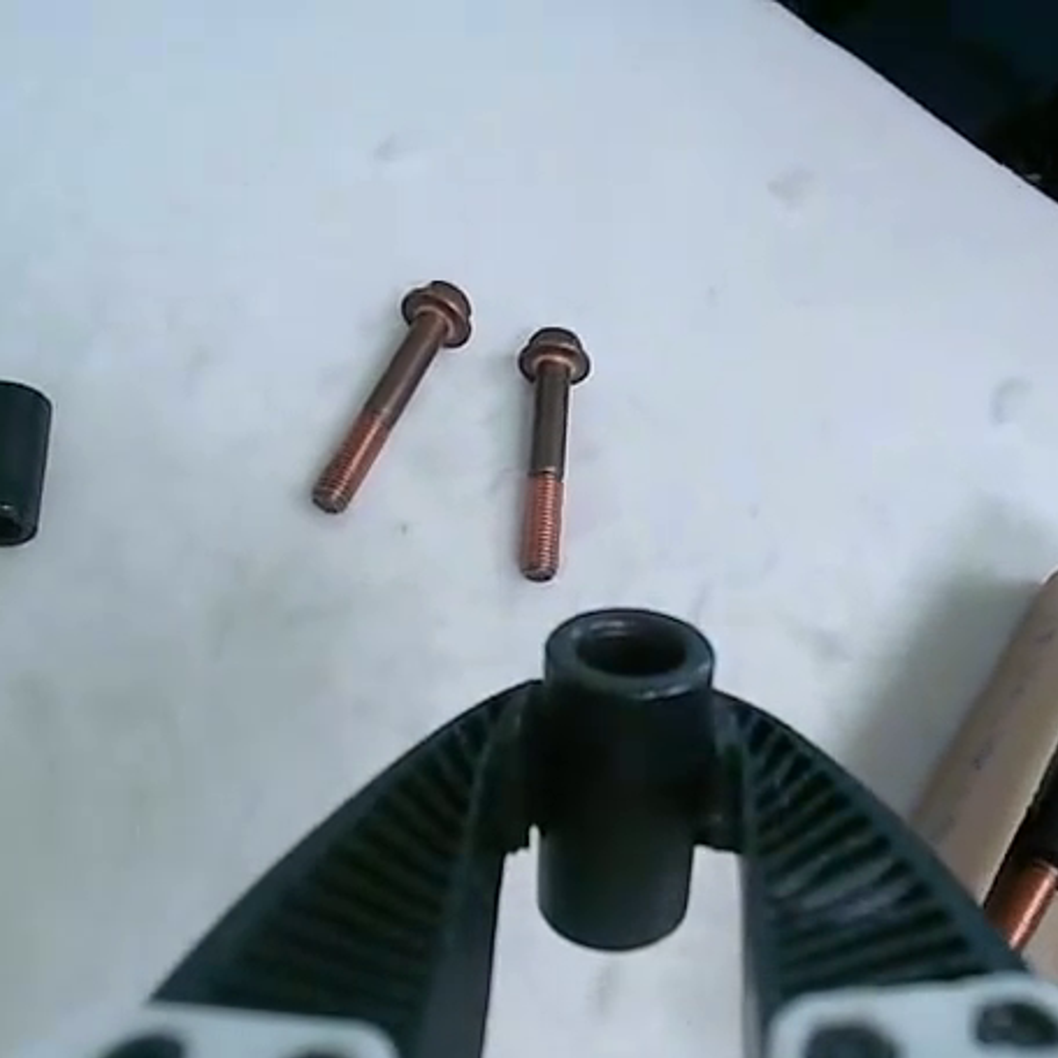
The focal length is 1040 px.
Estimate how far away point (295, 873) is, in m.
0.10
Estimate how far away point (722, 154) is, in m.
0.40
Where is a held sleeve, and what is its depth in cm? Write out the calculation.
Location: (629, 822)
Edges: (631, 609), (631, 950)
Size in the image = 950 - 609 = 341 px
Actual size ≈ 4.2 cm
Distance from the camera = focal length · actual size / size in the image = 1040 · 4.2 / 341 = 12.8 cm
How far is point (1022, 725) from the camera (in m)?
0.27
